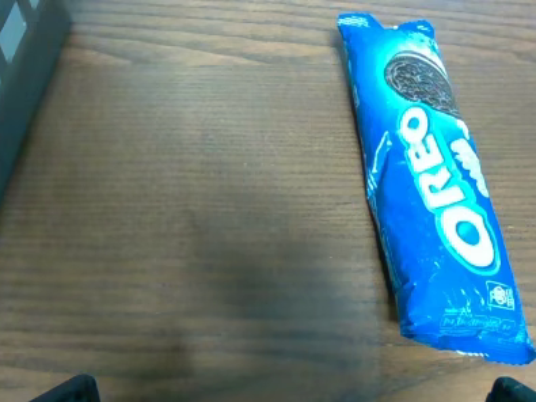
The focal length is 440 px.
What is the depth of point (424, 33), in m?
0.247
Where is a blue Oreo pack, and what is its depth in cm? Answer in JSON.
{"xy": [438, 228], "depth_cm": 18.3}
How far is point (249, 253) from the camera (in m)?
0.202
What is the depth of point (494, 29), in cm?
29.4
